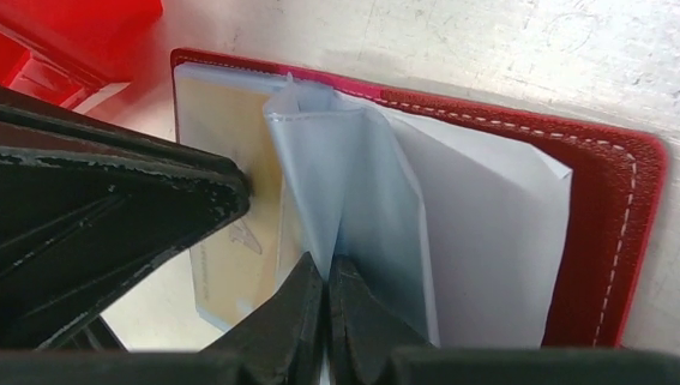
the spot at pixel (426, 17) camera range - 11.2cm.
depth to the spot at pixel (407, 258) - 12.4cm.
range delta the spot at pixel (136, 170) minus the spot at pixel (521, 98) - 2.8cm.
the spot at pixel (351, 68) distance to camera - 13.2cm.
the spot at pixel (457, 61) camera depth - 10.9cm.
